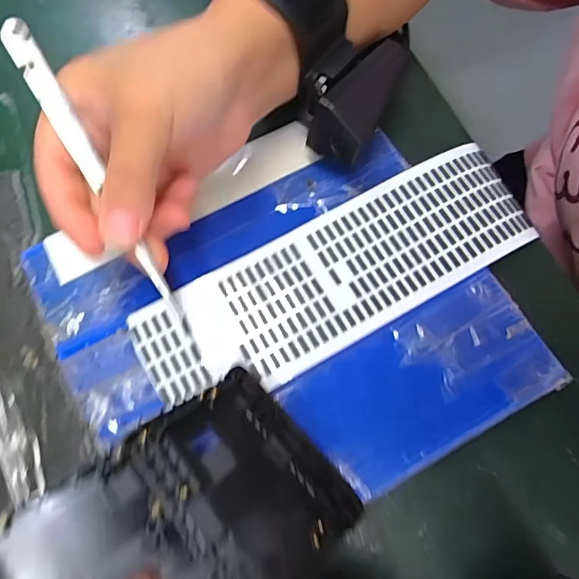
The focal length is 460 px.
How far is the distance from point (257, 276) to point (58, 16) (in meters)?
0.236

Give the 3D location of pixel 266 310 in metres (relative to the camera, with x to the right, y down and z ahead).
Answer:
(-0.011, 0.010, 0.227)

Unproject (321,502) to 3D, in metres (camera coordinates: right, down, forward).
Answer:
(0.011, 0.076, 0.165)

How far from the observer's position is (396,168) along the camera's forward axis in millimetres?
255

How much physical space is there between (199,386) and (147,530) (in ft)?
0.231

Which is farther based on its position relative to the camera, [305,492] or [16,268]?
[16,268]

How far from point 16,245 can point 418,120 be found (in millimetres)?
238

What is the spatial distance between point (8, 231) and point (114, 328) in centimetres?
9.1

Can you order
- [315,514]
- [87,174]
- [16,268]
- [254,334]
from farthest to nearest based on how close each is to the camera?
[16,268] > [254,334] > [87,174] > [315,514]

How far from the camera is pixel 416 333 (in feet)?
0.733

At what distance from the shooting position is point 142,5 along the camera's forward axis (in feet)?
1.013

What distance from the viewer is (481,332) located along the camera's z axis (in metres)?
0.223

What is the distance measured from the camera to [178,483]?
0.528ft

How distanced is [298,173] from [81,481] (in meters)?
0.180

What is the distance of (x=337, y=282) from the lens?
0.231 meters

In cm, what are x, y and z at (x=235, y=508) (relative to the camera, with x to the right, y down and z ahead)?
(-1.9, 7.6, 16.0)

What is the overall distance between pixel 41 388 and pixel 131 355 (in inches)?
1.92

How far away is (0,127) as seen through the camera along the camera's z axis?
27.6 cm

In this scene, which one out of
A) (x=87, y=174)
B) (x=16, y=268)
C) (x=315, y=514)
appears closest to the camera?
(x=315, y=514)

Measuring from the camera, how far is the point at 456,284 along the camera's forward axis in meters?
0.230

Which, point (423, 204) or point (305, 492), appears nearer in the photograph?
point (305, 492)

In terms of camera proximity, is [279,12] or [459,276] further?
[459,276]

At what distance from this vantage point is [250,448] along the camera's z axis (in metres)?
0.178
